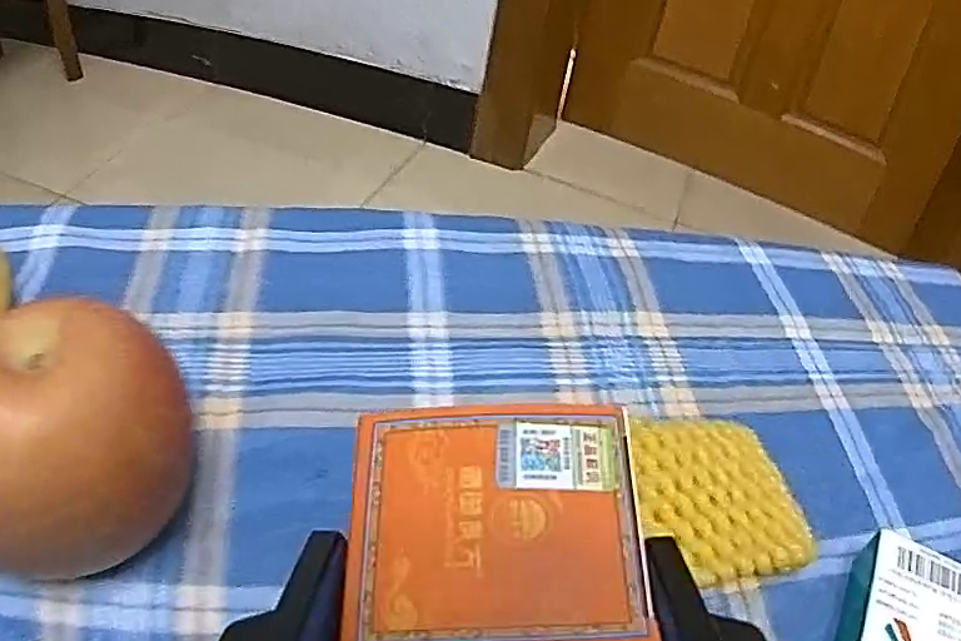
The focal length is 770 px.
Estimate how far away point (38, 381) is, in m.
0.147
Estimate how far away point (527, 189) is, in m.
1.382
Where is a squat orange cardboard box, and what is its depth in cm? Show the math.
Position in the image: (497, 542)
Edge pixels: (345, 575), (647, 575)
Size in the image = 647 - 345 = 302 px
Physical size ~ 4.2 cm
Depth = focal length * physical size / size in the image = 770 * 4.2 / 302 = 10.7 cm
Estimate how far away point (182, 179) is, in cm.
126.4
